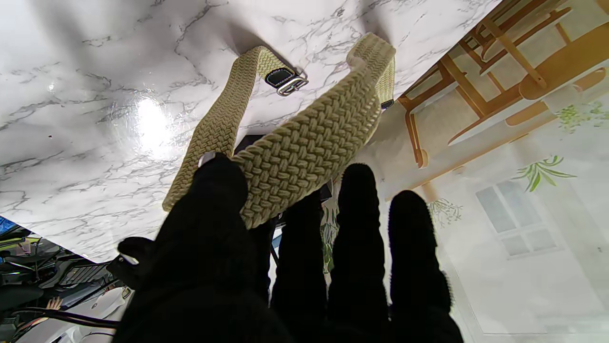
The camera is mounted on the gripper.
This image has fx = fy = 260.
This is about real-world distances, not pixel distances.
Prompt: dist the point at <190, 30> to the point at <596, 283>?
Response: about 70.7 centimetres

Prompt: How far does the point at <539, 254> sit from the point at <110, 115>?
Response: about 73.2 centimetres

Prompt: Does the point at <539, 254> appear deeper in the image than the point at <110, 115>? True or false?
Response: true

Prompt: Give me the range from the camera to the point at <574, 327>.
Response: about 45.4 centimetres

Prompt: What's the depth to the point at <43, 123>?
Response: about 26.4 centimetres

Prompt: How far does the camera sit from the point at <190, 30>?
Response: about 23.6 centimetres

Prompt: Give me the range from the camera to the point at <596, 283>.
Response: about 43.0 centimetres

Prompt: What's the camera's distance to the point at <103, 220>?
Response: about 55.4 centimetres

